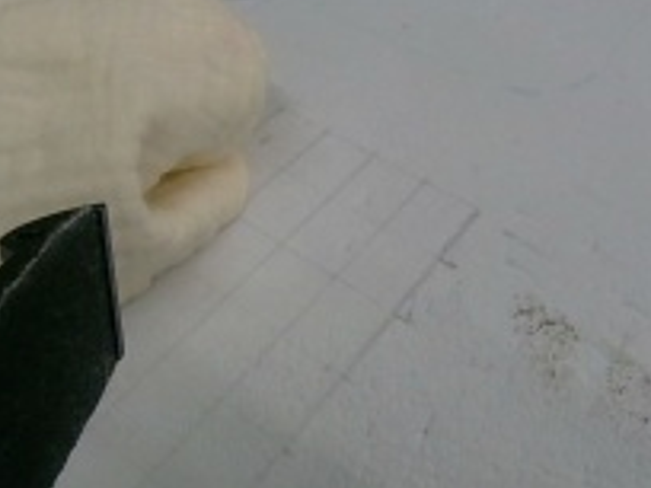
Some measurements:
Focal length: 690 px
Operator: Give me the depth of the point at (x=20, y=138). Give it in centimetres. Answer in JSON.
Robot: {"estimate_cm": 16.0}
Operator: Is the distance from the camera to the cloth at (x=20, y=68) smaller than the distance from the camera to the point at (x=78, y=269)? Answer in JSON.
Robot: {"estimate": false}
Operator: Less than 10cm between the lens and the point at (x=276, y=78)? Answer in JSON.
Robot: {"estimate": false}
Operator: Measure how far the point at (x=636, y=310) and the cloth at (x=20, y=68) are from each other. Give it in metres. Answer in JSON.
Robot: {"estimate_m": 0.174}
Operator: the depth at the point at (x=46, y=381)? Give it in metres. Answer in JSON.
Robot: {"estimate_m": 0.080}
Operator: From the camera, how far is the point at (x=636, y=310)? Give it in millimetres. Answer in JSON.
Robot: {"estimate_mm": 194}
